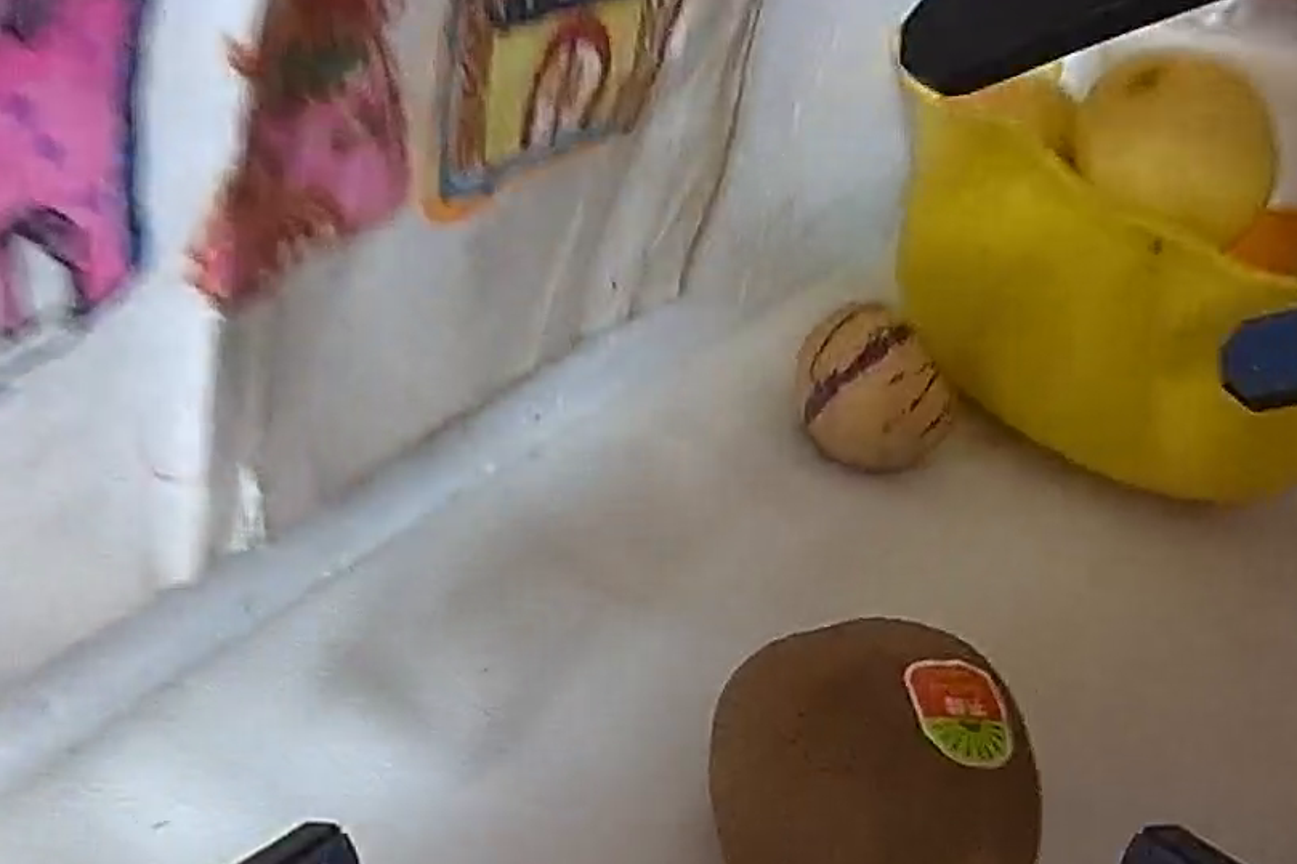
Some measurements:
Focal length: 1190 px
Operator: Would the striped pepino melon lead if the brown kiwi and the striped pepino melon got reeled in toward the camera together?
Robot: no
Operator: Which way, right or left in the camera view, would the yellow pear need to slide to close the horizontal gap with the striped pepino melon?
Robot: left
Operator: If the yellow pear is tapped gently on its left side as the camera sees it, so it shifts a bit, are the brown kiwi and the yellow pear closer together or further apart afterwards?
Robot: further apart
Operator: In a depth map from this camera where larger values mean farther, would the striped pepino melon have a smaller value than the brown kiwi?
Robot: no
Operator: For the shortest reach from an image edge to the striped pepino melon, should the arm enter from the left or right edge?
Robot: right
